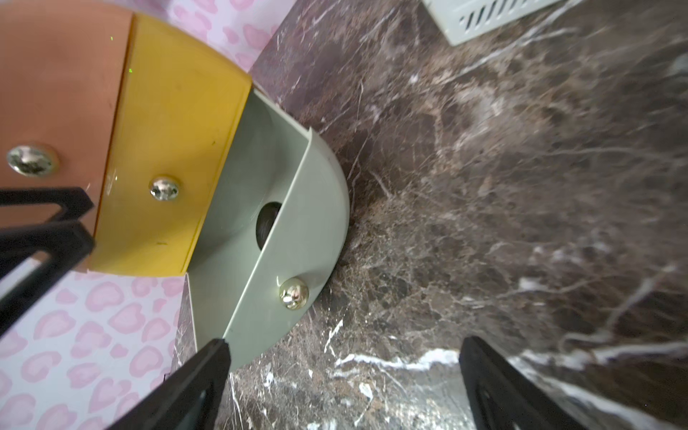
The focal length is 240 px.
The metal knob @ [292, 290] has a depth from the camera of 18.2 cm.
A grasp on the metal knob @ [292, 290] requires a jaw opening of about 2.1 cm.
